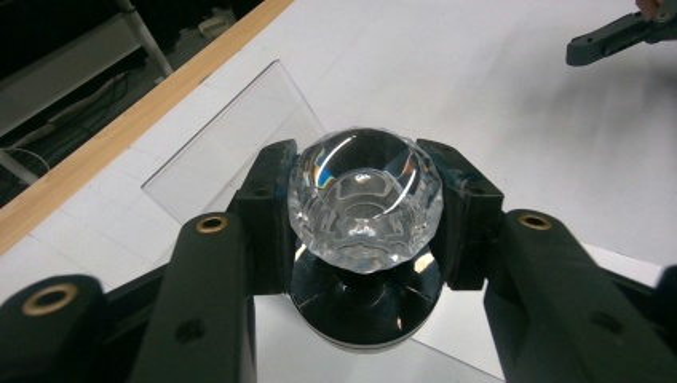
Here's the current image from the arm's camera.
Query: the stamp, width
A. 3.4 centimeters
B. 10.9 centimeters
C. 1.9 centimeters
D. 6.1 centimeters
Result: A
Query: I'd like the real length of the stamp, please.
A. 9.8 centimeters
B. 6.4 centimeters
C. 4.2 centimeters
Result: B
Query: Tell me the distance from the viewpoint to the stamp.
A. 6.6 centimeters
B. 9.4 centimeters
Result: B
